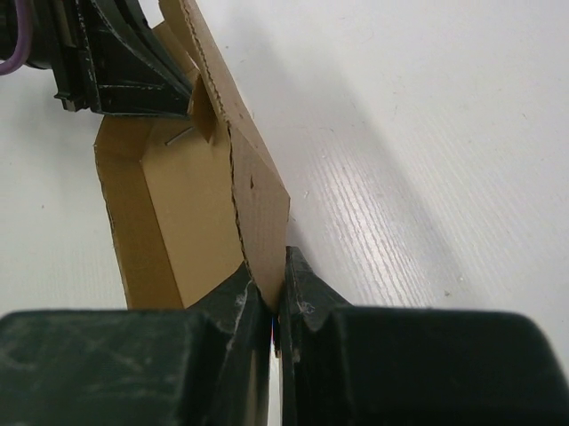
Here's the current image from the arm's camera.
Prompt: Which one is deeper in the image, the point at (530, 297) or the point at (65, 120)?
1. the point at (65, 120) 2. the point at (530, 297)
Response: 1

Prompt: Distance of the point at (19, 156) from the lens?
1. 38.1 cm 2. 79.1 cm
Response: 1

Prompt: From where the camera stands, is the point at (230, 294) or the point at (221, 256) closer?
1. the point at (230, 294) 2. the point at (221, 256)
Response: 1

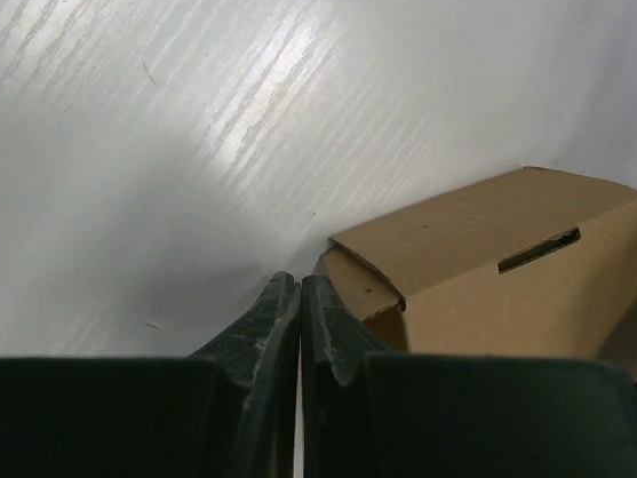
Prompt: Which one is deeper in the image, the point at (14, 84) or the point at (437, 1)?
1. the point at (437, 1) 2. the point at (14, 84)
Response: 1

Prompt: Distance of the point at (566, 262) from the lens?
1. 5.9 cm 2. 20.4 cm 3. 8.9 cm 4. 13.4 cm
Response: 4

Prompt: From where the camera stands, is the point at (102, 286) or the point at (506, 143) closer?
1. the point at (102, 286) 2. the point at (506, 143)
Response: 1

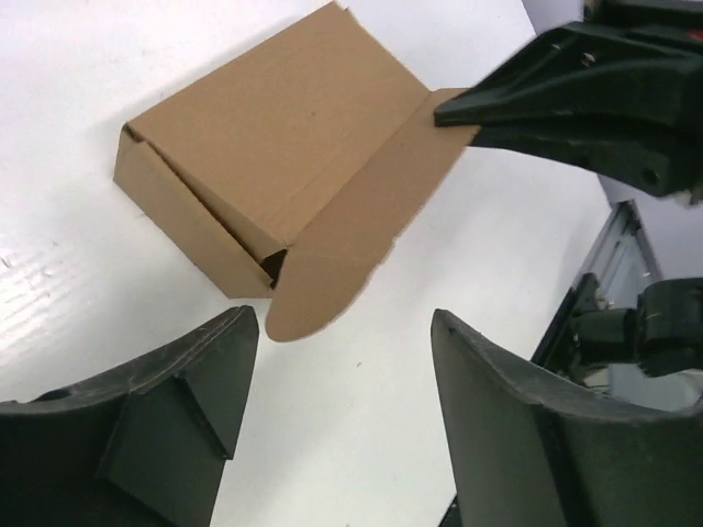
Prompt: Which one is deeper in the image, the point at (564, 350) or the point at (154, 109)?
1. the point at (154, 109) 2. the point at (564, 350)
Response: 2

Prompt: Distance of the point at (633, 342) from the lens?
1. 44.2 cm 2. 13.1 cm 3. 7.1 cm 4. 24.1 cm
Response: 1

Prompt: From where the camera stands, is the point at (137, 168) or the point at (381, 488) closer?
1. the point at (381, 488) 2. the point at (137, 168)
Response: 2

